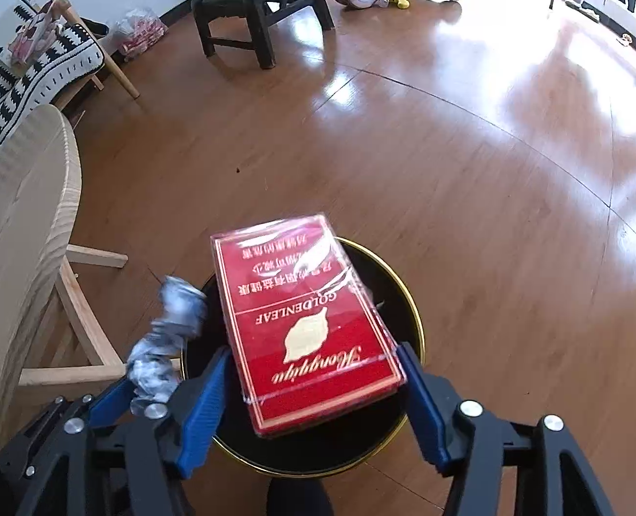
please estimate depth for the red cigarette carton 11.1 centimeters.
